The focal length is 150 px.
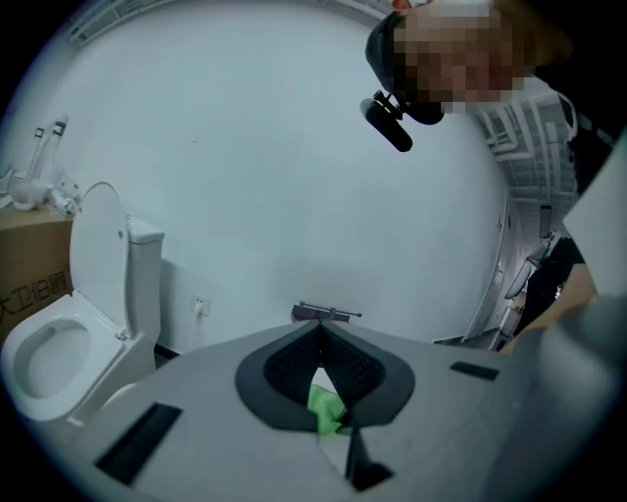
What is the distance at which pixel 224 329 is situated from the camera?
0.535m

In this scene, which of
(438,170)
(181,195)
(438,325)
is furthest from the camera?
(438,325)

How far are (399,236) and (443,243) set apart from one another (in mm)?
404

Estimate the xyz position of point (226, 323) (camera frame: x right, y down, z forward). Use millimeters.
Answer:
(-378, 315, 533)

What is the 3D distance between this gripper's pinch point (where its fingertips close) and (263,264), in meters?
0.470

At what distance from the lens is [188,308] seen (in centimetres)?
48.3

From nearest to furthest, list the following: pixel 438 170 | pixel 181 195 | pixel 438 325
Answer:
1. pixel 181 195
2. pixel 438 170
3. pixel 438 325

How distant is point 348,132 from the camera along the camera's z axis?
1.711 ft

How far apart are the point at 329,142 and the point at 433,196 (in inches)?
25.33

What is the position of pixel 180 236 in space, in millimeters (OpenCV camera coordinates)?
(-511, -46, 443)

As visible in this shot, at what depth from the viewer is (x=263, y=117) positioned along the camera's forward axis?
1.438ft

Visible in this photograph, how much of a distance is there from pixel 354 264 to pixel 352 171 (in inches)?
15.27

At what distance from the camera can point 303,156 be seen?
0.500 m

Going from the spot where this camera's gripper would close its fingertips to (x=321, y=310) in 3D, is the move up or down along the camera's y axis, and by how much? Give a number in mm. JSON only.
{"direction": "down", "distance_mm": 206}

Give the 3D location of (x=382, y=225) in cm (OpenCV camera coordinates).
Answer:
(29.6, -10.7, 61.9)

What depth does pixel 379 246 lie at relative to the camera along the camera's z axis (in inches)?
24.87

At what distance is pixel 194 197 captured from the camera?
43.5 cm

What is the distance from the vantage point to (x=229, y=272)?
509 mm

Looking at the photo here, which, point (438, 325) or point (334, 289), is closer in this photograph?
point (334, 289)

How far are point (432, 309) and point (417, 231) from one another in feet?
1.941

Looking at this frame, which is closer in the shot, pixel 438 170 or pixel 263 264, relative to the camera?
pixel 263 264

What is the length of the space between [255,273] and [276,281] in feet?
0.293

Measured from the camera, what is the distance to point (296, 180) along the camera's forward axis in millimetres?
511

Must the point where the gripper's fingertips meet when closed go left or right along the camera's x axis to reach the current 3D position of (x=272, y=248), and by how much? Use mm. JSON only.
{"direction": "left", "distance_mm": 167}

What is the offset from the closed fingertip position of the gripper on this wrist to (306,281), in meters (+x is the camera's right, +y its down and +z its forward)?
(-0.047, 0.078, 0.471)

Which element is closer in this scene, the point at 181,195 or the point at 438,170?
the point at 181,195

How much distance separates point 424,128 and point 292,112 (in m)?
0.772
